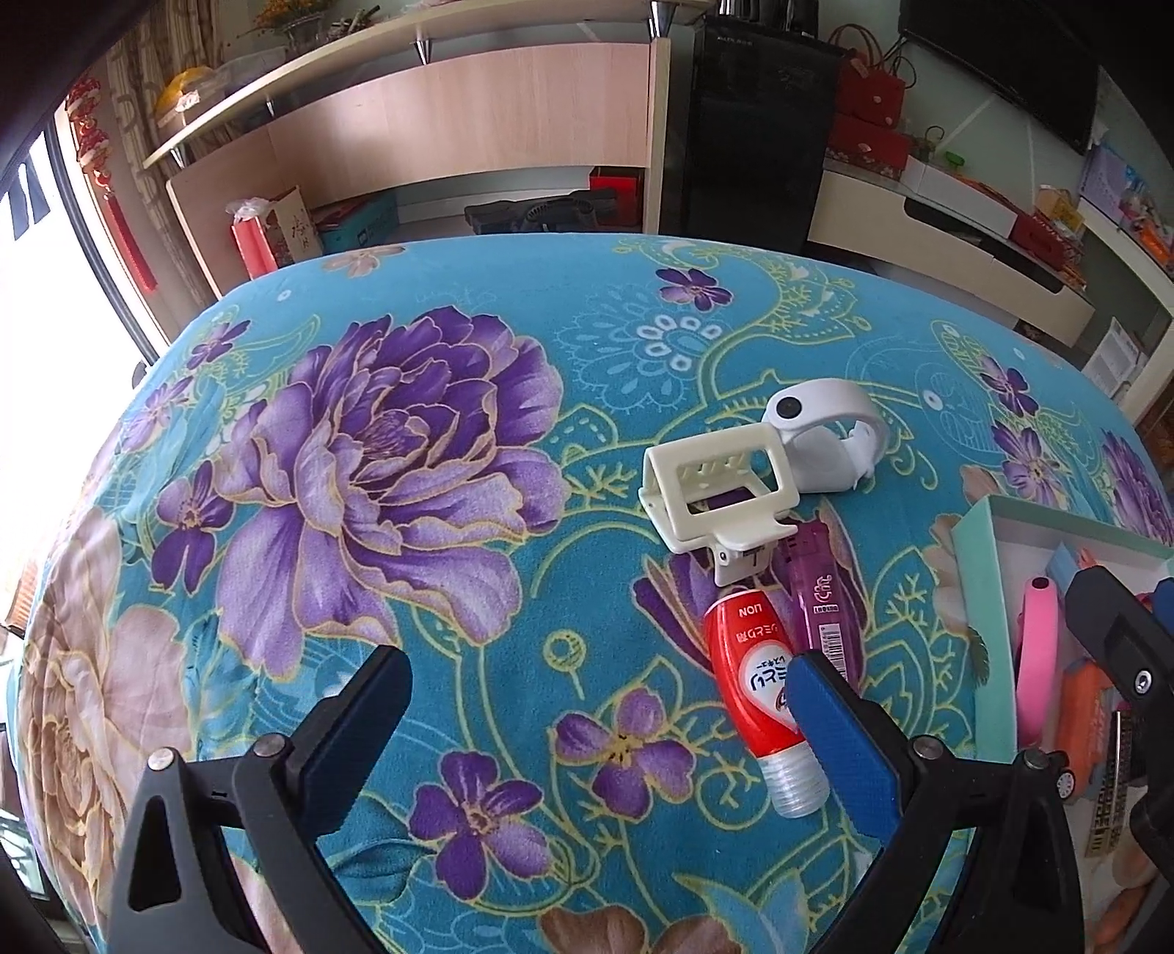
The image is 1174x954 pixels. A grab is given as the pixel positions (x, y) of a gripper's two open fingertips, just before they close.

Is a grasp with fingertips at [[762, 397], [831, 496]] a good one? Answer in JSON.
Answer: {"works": true}

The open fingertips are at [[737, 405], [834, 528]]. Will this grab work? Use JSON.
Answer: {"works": true}

